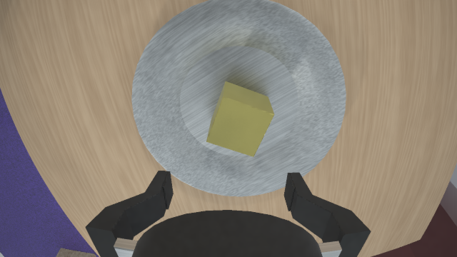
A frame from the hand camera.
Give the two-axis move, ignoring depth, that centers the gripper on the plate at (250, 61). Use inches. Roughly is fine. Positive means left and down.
-1, -2
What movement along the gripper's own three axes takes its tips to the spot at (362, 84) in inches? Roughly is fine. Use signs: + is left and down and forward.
-6, -2, +4
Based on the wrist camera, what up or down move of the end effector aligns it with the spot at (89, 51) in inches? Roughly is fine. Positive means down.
-3
